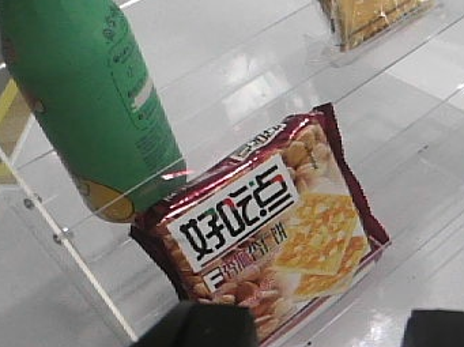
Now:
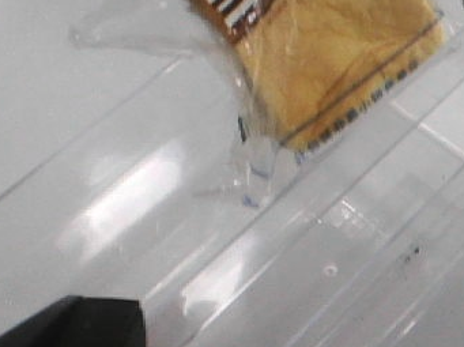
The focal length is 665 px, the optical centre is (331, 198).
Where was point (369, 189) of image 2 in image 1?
[396, 123]
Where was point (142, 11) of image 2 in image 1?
out of view
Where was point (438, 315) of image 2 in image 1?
[439, 177]
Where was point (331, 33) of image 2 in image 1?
out of view
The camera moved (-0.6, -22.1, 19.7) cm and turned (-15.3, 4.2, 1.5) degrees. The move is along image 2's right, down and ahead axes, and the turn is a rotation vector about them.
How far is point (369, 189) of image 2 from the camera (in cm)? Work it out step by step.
In image 1: (396, 123)
Lens distortion: small
Without the rotation = (396, 123) rotated by (15.3, -4.2, -1.5) degrees = (345, -68)
Parallax in y = -68 - 189 = -257 px
Pixels from centre = -68 - 198 = -266 px
Depth = (focal length * move down - pixels from centre * move ahead) / parallax = (665 * (-22.1) - (-266) * 19.7) / (-257) = (-14696.5 - (-5240.2)) / (-257) = -9456.3 / (-257) = 36.8 cm
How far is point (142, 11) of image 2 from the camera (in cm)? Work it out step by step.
In image 1: out of view, so can't triangulate
Depth by eye: about 22.4 cm
